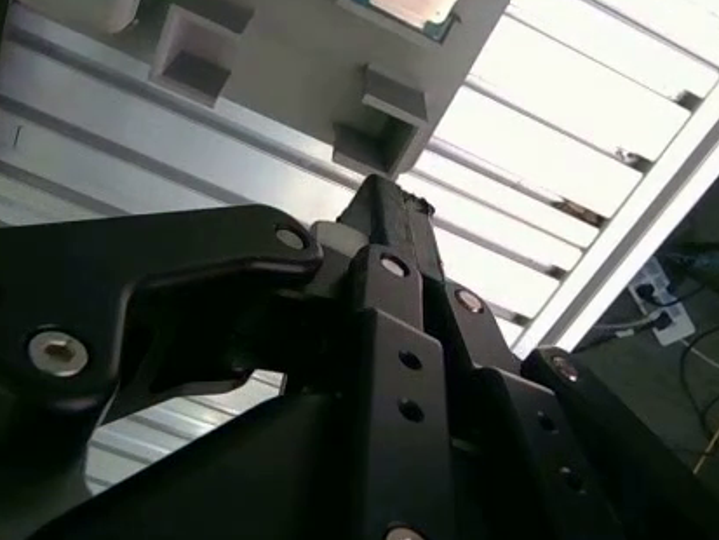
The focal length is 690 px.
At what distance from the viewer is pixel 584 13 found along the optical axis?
1.094 ft

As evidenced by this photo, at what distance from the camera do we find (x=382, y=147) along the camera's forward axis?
0.356 meters

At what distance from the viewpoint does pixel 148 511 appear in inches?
2.53

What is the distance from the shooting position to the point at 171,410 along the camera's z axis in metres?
0.478

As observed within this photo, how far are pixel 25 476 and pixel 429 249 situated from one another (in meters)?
0.092

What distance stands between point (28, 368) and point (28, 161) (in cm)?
35.6

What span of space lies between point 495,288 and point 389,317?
0.333 m

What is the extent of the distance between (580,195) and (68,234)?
343mm

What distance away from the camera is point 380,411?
0.080 metres

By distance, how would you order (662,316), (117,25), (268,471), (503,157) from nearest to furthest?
(268,471) < (117,25) < (503,157) < (662,316)

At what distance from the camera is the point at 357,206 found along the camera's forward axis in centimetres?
15.7

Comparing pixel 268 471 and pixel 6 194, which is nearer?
pixel 268 471

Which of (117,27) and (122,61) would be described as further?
(122,61)

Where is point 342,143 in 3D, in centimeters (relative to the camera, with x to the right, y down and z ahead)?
(-0.9, -6.3, 34.0)

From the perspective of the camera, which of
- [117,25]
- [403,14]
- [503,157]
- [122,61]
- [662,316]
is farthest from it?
[662,316]

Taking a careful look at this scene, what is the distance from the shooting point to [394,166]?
1.089ft

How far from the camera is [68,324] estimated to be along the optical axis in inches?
2.92

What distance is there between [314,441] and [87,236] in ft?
0.129

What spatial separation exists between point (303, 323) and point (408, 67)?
260 mm

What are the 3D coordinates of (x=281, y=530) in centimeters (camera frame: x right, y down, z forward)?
(-0.8, 2.6, 6.9)

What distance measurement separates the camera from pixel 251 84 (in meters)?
0.349

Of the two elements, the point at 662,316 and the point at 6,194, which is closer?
the point at 6,194

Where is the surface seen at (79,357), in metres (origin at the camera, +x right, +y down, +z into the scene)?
(-0.029, 0.009, 0.071)
